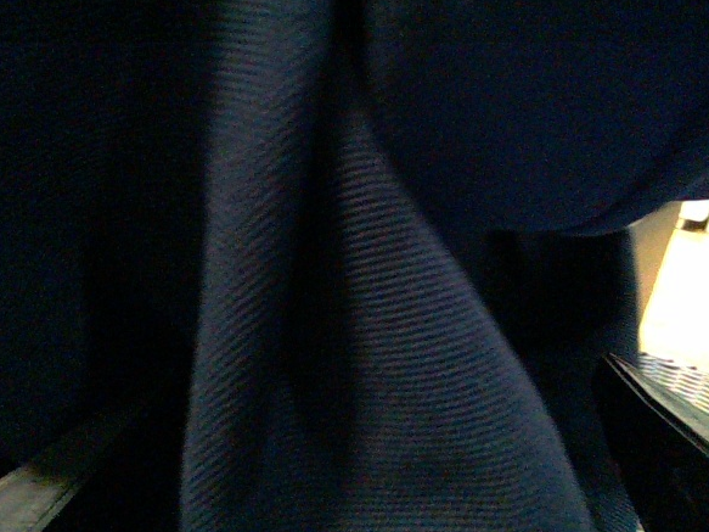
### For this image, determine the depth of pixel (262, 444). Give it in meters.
0.070 m

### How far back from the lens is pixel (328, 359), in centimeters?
6.9 cm

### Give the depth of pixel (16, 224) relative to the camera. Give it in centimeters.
6.9 cm

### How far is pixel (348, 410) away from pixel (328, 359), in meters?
0.008 m

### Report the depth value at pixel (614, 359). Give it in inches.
3.7 in

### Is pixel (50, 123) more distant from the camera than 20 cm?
no

